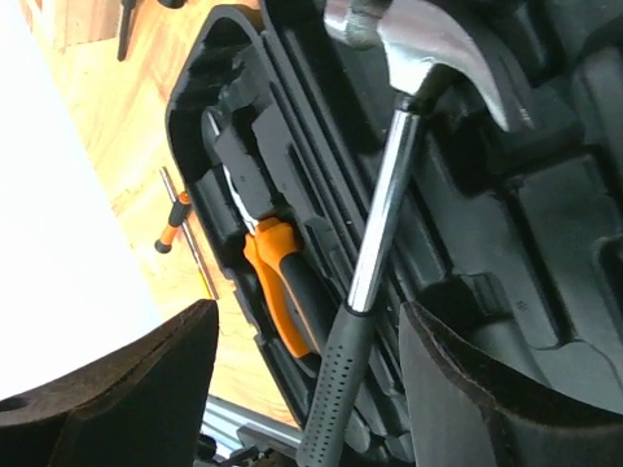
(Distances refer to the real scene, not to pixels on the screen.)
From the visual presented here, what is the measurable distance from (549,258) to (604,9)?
0.206 ft

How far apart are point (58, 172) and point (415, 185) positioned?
63.0cm

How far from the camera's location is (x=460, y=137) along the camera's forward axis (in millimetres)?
157

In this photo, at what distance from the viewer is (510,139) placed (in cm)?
15.0

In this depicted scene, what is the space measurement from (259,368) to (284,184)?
246mm

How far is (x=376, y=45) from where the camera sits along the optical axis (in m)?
0.157

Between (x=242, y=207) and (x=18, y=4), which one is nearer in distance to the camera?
(x=242, y=207)

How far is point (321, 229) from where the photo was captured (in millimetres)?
234

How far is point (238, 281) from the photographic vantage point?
0.304 m

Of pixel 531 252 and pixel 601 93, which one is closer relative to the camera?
pixel 601 93

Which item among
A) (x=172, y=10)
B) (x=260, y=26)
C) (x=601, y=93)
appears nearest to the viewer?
(x=601, y=93)

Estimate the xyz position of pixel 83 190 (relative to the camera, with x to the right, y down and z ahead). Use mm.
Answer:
(-307, -57, 690)

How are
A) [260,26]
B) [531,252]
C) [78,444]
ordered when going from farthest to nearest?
[260,26] → [531,252] → [78,444]

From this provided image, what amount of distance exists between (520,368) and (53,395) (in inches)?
5.81

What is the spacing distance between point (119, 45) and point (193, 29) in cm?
12.1

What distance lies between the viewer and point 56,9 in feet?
1.126

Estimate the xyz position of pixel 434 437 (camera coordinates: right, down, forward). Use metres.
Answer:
(0.025, 0.042, 0.100)

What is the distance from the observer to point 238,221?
296 mm

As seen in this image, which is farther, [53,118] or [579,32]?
[53,118]

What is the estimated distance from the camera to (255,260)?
290mm

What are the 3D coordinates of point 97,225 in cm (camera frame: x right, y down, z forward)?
(-28.9, -1.0, 69.2)

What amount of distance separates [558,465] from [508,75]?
0.104 metres

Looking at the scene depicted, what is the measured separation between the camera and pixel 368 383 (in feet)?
0.838
